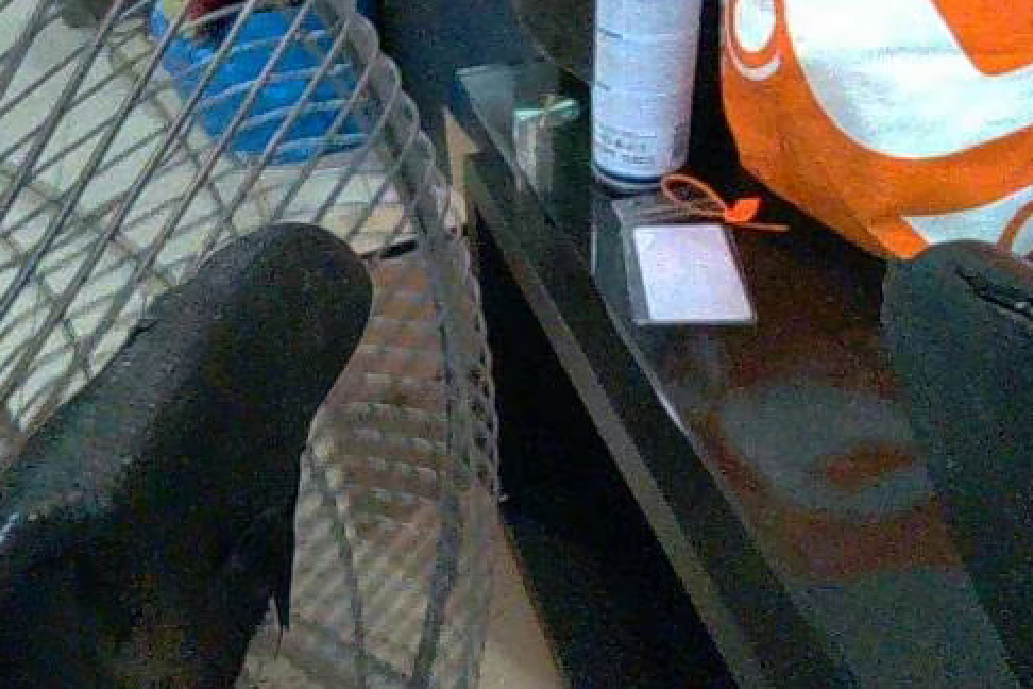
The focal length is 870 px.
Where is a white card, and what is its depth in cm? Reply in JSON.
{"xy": [687, 260], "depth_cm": 46.3}
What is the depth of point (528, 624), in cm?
87.5
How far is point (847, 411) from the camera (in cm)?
38.4
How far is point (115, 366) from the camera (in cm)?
7.0
